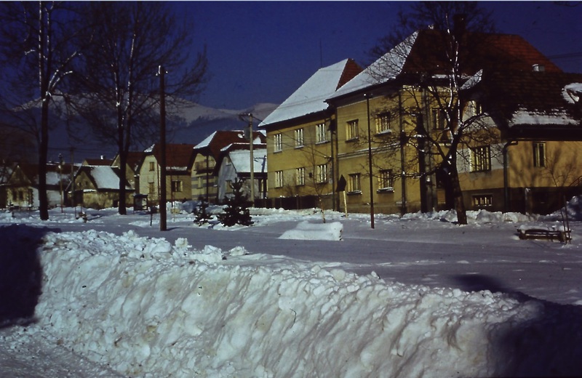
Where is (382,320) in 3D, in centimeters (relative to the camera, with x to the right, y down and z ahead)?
(86, 124, 589)

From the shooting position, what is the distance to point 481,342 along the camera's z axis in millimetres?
4906

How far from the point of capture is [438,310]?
566 cm

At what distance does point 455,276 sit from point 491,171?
25731 mm

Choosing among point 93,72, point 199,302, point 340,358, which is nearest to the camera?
point 340,358

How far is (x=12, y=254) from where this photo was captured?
563 inches

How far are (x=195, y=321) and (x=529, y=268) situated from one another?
7.15 m

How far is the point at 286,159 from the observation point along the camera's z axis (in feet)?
170

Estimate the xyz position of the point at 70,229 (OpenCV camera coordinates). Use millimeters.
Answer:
(-8358, 1533, 23719)

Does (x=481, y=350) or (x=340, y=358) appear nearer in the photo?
(x=481, y=350)

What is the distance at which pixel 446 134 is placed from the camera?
34531mm

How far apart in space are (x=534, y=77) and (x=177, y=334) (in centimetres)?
3284

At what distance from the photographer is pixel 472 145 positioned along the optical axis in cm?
3522

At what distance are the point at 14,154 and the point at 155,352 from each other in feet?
215

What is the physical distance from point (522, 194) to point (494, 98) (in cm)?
1012

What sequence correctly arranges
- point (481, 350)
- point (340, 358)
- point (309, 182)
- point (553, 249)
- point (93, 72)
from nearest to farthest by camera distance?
1. point (481, 350)
2. point (340, 358)
3. point (553, 249)
4. point (93, 72)
5. point (309, 182)

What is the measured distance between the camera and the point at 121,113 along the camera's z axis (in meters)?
38.9

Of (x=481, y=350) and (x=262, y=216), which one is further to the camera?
(x=262, y=216)

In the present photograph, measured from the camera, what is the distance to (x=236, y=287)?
8.41 m

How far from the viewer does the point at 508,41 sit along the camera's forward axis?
44562 mm

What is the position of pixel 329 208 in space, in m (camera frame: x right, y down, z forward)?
(2.89, 1.48, 46.34)

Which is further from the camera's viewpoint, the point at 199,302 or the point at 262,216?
the point at 262,216

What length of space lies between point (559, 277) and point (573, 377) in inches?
277
